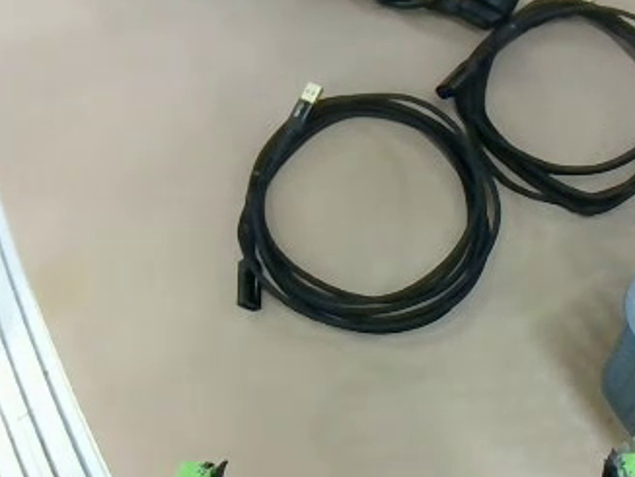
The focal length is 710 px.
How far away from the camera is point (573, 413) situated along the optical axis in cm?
38.3

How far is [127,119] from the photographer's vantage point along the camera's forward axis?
535 millimetres

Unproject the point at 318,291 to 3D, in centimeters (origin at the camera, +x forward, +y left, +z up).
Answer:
(43.9, 0.0, -3.3)

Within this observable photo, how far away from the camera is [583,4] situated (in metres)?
0.48

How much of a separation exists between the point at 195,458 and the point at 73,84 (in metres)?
0.33

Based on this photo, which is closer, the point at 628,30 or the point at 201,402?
the point at 201,402

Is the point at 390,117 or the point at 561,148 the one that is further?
the point at 390,117

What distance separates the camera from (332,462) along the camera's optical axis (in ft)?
1.31

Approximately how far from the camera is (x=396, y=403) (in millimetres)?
407

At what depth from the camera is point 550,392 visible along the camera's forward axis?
0.39 m

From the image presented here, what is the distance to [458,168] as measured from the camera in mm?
456

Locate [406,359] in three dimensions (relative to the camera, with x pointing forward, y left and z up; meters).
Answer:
(0.417, -0.053, -0.072)

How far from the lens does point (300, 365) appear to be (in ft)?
1.41

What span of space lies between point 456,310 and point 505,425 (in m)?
0.08

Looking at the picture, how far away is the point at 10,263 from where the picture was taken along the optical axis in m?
0.68

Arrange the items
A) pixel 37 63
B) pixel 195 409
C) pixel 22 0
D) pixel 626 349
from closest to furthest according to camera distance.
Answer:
pixel 626 349 < pixel 195 409 < pixel 37 63 < pixel 22 0

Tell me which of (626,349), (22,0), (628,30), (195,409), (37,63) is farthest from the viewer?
(22,0)

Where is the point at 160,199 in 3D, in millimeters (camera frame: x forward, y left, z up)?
(498, 112, 28)

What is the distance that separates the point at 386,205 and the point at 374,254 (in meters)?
0.04

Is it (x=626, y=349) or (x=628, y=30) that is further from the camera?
(x=628, y=30)

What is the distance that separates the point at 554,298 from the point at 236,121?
0.26 meters

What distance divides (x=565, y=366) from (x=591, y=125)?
0.17 metres

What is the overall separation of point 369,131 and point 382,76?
0.159 ft
